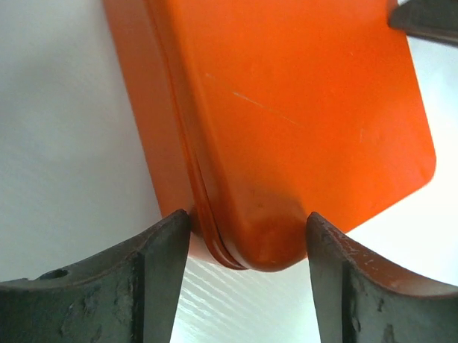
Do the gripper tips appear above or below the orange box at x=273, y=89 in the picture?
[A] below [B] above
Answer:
A
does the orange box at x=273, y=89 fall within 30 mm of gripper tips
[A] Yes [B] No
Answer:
B
